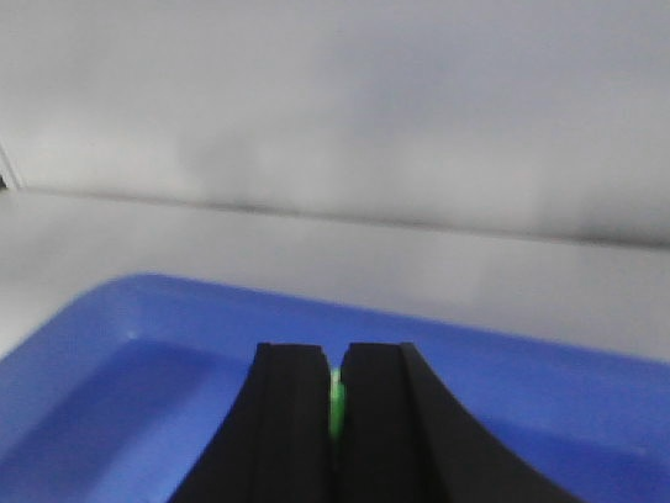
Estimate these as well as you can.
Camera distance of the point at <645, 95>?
~32.7 cm.
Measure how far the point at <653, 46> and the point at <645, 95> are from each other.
~2.6 cm.
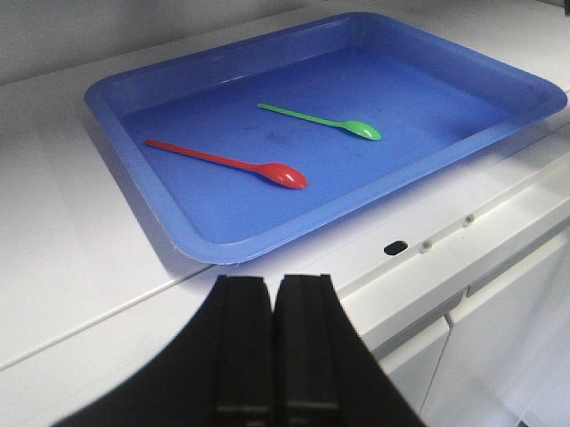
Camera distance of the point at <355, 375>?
~7.7 cm.
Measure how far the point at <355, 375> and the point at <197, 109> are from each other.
~36.0 cm.
